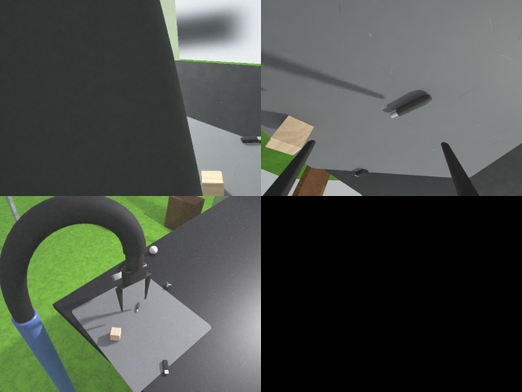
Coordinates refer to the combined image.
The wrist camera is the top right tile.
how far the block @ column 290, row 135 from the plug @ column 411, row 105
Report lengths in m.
About 0.151m, straight-line.

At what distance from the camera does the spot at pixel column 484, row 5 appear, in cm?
Around 7.4cm.

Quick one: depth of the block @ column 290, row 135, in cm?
Depth: 15.3cm.

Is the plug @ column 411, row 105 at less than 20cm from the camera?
yes

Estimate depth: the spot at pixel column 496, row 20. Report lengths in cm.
That's 7.9cm.

